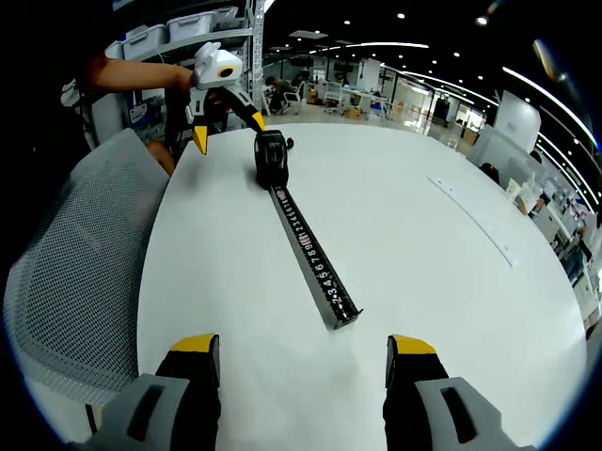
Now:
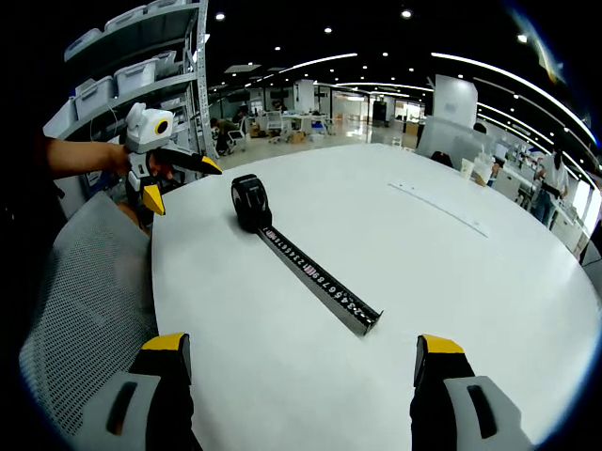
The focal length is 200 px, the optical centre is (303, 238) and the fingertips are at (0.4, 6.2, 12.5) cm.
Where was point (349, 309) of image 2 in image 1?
[328, 295]
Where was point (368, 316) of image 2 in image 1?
[345, 310]
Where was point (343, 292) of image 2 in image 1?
[330, 274]
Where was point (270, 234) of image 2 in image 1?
[280, 194]
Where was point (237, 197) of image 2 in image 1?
[257, 150]
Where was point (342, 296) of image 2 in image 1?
[327, 278]
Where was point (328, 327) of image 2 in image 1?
[303, 308]
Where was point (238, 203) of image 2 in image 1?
[257, 156]
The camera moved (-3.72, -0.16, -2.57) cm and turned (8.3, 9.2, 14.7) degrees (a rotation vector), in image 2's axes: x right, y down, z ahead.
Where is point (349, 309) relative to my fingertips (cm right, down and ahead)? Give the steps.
Same point in image 1: (328, 295)
Lens distortion: small
With the camera's turn undone = (328, 295) rotated by (-8.3, -9.2, -14.7) degrees = (314, 322)
Shift in x = 314 − 349 = -35 px
Pixels from centre = 314 − 303 = 11 px
Depth = (focal length × move right − pixels from centre × move ahead) / shift = (200 × (-3.72) − 11 × (-2.57)) / (-35) = (-744 − (-28.27)) / (-35) = -715.73 / (-35) = 20.4 cm
Right of the camera ≈ 5.1 cm
Down from the camera ≈ 7.8 cm
From the fingertips = (right, down, depth) − fingertips = (5.1, 7.8, 20.4) − (0.4, 6.2, 12.5) = (4.7, 1.6, 7.9) cm
If I closed now, would that point be between the fingertips? no
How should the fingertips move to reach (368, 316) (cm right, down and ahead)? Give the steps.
Same point in image 1: (345, 310)
Lens distortion: too large to triangulate
Depth by eye ≈ 18.6 cm
Right of the camera ≈ 6.7 cm
Down from the camera ≈ 8.0 cm
From the fingertips = (right, down, depth) − fingertips = (6.7, 8.0, 18.6) − (0.4, 6.2, 12.5) = (6.3, 1.8, 6.1) cm
If I closed now, would that point be between the fingertips? no
